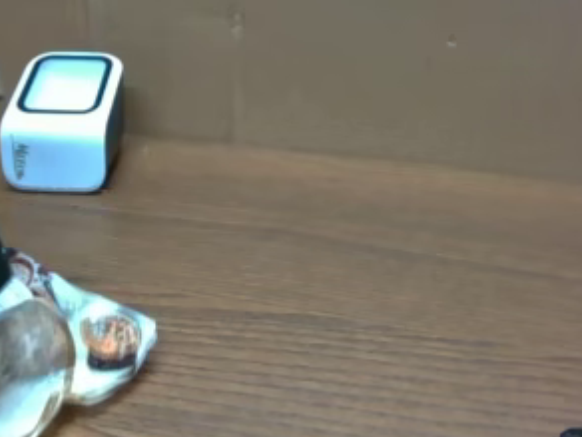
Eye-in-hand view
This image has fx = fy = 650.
[request] Estimate how far from the lens the spot at (x=26, y=376) is. (in inches) No need to be exact. Leave out the unit.
[reply] 13
[request] Estimate how far from the lens the spot at (x=349, y=4) is. (in inches) No need to be exact. Leave out the unit.
[reply] 22
[request] Estimate how far from the lens the spot at (x=559, y=386) is. (in inches) No need to be exact. Leave out the unit.
[reply] 15
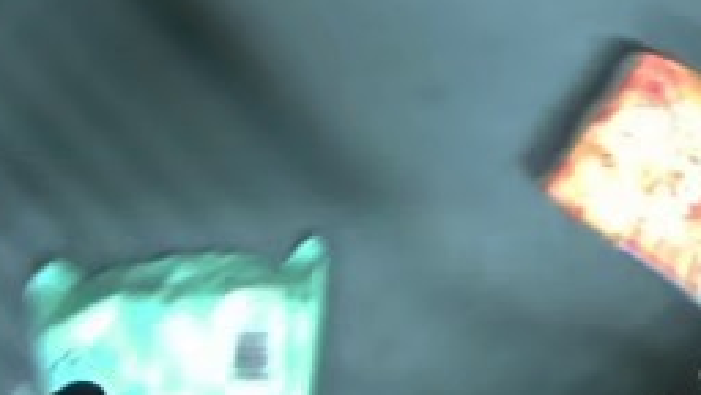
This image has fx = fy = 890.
[request] Estimate how far from the lens the spot at (x=516, y=330) is. (in inches) No need to be exact. Leave out the unit.
[reply] 11
[request] Estimate how far from the lens the spot at (x=338, y=17) is. (in inches) No need to be exact. Leave out the unit.
[reply] 11
[request] Estimate how far from the lens the spot at (x=392, y=388) is. (in inches) No need to be exact. Leave out the unit.
[reply] 11
